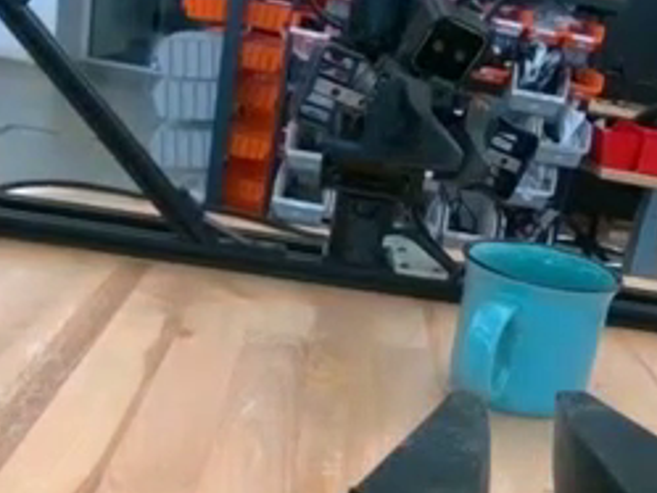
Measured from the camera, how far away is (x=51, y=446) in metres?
0.457

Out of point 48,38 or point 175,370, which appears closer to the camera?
point 175,370

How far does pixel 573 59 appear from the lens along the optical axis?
2361 mm

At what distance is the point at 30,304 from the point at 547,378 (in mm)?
369

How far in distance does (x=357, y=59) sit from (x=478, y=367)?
22.0cm

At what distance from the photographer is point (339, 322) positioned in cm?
68.5

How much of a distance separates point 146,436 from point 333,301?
0.282m

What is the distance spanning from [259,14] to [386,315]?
2.028 meters

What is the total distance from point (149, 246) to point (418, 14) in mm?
313

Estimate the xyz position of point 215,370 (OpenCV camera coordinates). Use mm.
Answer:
(-72, 82, 569)

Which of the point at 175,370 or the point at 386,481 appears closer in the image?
the point at 386,481

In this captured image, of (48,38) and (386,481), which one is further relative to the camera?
(48,38)

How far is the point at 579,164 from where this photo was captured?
2.312 m

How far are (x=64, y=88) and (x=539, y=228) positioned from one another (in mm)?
1930

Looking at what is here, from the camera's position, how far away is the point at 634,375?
66.3 centimetres

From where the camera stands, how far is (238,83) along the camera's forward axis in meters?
2.704

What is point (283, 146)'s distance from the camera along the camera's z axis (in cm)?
258.2

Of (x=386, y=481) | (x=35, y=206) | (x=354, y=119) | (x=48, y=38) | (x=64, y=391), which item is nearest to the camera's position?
(x=386, y=481)

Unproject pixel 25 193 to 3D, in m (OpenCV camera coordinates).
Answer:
(-0.281, -0.049, 0.841)

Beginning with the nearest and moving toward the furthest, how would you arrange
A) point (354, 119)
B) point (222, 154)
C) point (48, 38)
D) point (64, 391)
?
point (64, 391)
point (354, 119)
point (48, 38)
point (222, 154)

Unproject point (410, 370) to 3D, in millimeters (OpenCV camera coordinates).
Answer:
(61, 90, 612)

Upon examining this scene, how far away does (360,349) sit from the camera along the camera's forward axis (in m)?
0.637

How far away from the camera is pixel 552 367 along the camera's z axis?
0.546 meters
